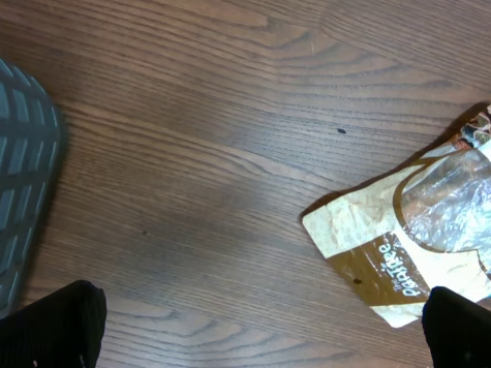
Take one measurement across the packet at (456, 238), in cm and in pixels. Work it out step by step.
True size: about 12.9 cm
Edges: (411, 164), (490, 295)
Size in pixels = sqrt((490 - 411)^2 + (295 - 164)^2) = 153 px
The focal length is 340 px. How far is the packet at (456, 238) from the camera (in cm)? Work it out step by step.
Depth = focal length * true size / size in pixels = 340 * 12.9 / 153 = 28.7 cm
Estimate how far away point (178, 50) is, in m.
0.297
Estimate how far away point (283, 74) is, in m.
0.307
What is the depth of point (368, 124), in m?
0.318
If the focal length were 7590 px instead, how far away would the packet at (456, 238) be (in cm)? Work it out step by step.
Depth = focal length * true size / size in pixels = 7590 * 12.9 / 153 = 639.9 cm
